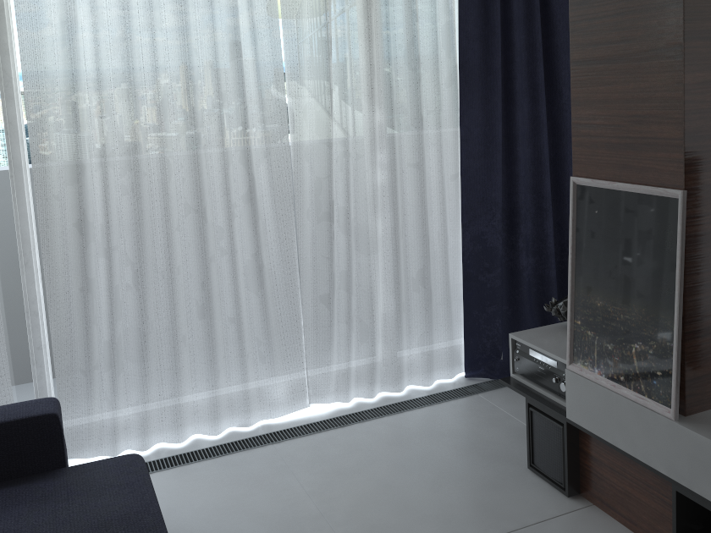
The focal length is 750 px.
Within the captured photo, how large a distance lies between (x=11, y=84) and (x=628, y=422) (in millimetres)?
2696

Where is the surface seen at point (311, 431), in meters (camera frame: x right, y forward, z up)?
(-0.20, 3.60, -0.76)

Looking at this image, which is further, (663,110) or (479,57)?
(479,57)

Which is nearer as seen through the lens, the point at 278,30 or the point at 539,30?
the point at 278,30

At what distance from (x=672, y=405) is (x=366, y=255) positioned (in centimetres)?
171

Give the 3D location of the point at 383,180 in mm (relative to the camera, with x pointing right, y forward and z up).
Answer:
(141, 3690, 426)

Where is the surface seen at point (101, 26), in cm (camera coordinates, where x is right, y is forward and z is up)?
(-107, 303, 100)

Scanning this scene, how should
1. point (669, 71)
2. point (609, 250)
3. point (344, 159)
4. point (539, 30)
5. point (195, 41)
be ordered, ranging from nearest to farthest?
point (669, 71) < point (609, 250) < point (195, 41) < point (344, 159) < point (539, 30)

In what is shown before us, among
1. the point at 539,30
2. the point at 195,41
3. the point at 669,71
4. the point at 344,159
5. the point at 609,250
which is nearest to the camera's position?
the point at 669,71

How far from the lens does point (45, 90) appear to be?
298cm

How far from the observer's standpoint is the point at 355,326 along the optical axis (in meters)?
3.80

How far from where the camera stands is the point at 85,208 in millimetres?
3104

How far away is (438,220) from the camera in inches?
151

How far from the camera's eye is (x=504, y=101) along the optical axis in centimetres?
388

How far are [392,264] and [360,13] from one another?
124 cm

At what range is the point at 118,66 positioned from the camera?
3086 millimetres

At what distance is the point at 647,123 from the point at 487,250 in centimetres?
172

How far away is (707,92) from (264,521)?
83.0 inches

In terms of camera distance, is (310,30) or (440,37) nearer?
(310,30)

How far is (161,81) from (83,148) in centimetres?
43

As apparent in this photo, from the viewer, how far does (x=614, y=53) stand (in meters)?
2.35

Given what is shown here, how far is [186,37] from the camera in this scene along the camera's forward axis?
311 cm

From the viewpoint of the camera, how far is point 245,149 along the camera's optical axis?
3.32 meters
